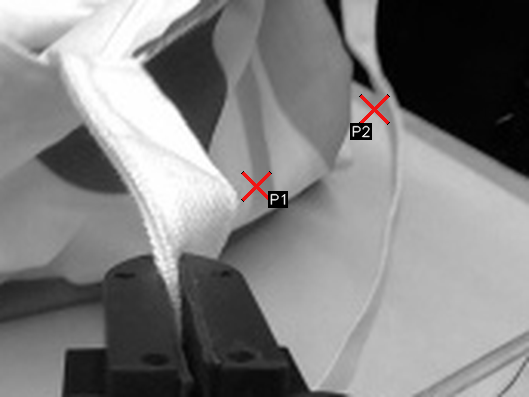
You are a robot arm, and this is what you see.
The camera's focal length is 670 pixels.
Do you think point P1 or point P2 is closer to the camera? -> Closer: point P1
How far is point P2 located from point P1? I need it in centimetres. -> About 25.6 centimetres, straight-line.
